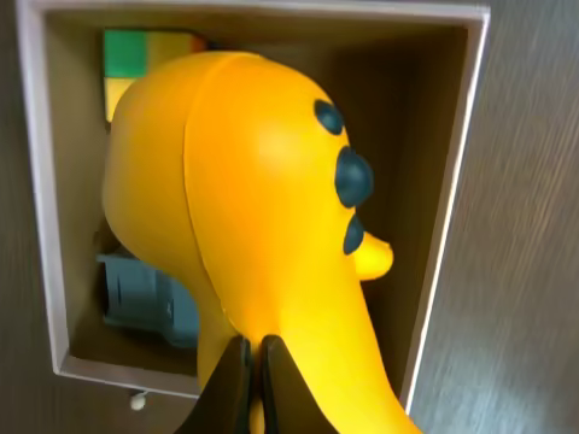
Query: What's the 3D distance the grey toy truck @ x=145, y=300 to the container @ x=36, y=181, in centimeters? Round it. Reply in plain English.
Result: Close to 9 cm.
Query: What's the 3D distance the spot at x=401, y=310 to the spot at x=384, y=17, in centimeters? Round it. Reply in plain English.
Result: Close to 14 cm.
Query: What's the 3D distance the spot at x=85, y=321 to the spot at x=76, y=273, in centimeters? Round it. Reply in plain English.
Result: Close to 3 cm.
